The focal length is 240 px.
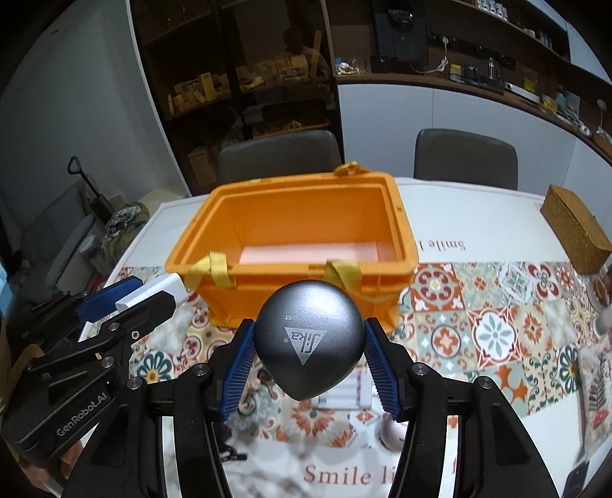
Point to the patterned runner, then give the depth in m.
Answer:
[497, 317], 0.288 m

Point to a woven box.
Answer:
(575, 227)

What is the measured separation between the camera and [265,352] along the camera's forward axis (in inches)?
4.03

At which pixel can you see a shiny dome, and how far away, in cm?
[392,432], 20.4 cm

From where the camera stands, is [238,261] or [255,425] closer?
[255,425]

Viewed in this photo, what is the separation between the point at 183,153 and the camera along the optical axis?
1043 mm

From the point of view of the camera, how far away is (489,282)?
0.334 metres

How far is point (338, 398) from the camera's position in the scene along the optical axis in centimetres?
25.9

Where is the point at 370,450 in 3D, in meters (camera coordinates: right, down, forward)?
(0.074, 0.224, 0.212)

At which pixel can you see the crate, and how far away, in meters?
(298, 222), 0.400 meters

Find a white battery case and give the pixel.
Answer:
(344,394)

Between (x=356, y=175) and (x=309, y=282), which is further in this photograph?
(x=356, y=175)

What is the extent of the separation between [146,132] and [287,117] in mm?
1008

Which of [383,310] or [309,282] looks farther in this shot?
[383,310]

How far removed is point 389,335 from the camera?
1.022 feet

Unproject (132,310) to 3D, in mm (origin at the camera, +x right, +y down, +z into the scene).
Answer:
(-98, 25, 102)

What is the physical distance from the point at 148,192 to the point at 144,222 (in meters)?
0.618

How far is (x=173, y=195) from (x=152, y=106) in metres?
0.653

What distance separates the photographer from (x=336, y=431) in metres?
0.236

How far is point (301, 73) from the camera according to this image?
792mm

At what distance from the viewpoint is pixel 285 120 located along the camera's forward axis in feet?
3.548

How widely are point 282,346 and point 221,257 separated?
165mm
